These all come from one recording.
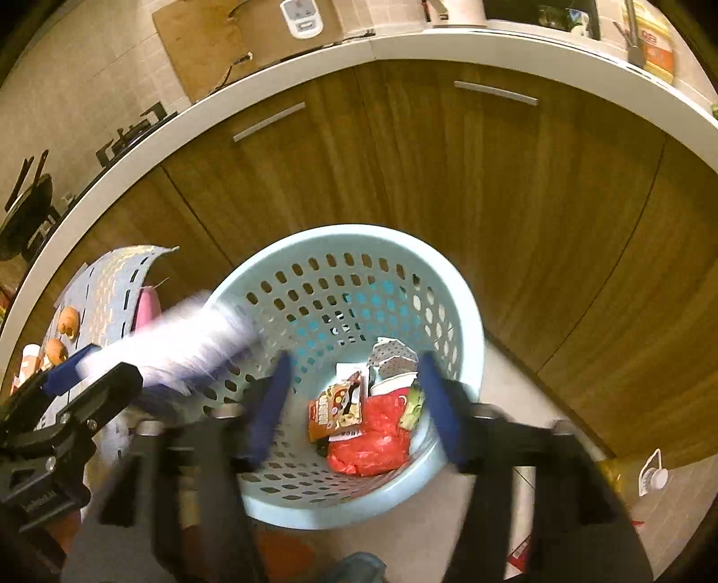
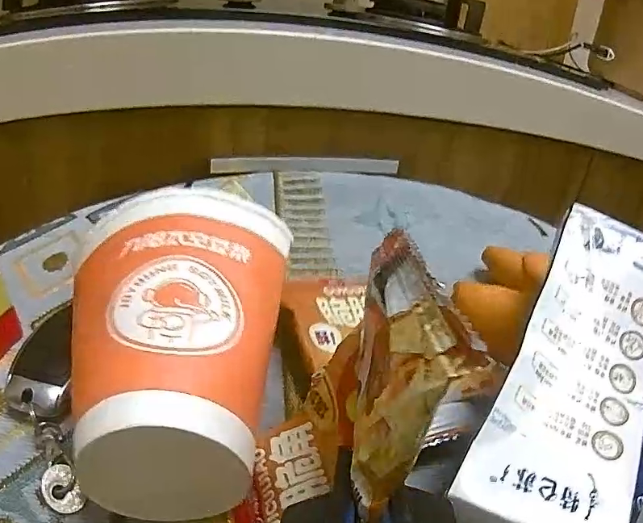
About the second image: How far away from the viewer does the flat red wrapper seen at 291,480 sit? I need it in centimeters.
roughly 12.5 cm

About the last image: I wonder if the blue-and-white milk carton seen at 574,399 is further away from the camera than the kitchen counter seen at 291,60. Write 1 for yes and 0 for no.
0

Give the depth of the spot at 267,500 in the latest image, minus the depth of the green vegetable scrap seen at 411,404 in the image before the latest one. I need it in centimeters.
-19.1 cm

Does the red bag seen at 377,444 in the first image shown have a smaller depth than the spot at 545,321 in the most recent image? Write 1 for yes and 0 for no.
0

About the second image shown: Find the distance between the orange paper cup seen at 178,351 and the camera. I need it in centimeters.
roughly 12.9 cm

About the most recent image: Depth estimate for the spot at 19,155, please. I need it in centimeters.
roughly 28.7 cm

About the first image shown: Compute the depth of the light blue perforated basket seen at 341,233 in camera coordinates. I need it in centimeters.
roughly 27.2 cm

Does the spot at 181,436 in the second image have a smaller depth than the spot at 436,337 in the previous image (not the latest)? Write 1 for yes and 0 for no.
1

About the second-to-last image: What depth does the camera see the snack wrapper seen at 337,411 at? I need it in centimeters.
roughly 36.0 cm

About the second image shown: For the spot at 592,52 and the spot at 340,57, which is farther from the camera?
the spot at 592,52

